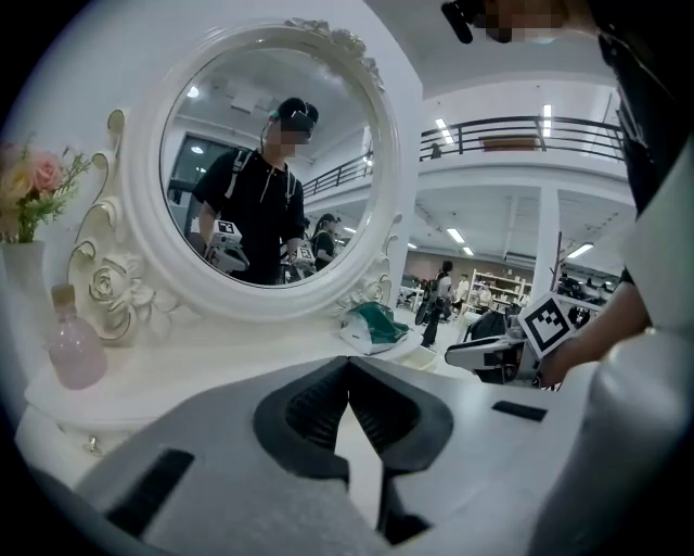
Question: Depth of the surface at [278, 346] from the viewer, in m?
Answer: roughly 0.263 metres

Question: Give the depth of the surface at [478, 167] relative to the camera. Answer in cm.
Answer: roughly 165.2 centimetres

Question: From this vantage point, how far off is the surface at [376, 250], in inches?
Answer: roughly 15.5 inches

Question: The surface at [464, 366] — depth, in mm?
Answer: roughly 209 millimetres

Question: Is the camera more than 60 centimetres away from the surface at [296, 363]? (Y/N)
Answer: N

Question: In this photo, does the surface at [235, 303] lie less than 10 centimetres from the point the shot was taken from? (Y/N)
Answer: N

